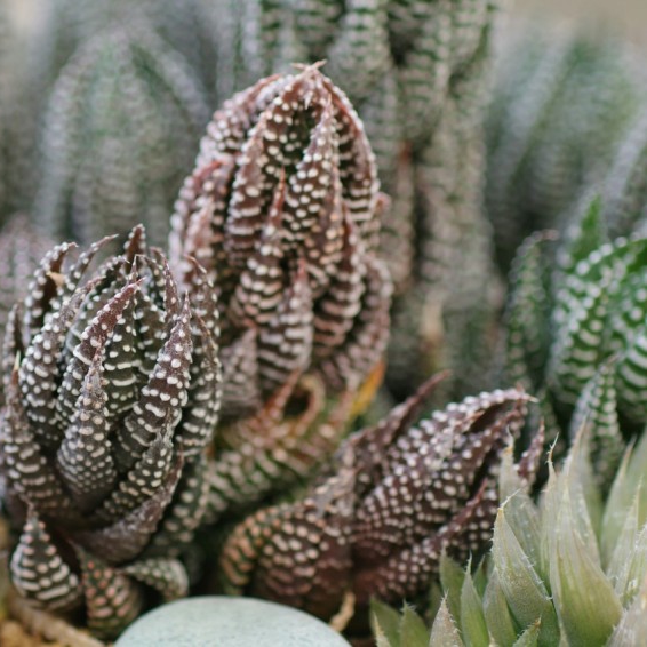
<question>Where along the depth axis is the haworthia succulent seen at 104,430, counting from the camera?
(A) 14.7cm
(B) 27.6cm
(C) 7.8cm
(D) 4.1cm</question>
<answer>(B)</answer>
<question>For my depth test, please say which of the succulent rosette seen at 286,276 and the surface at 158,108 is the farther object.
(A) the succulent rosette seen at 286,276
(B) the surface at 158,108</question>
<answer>(B)</answer>
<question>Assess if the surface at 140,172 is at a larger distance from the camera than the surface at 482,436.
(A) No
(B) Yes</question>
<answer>(B)</answer>
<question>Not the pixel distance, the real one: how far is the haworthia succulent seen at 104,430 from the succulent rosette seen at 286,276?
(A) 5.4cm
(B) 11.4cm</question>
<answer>(A)</answer>
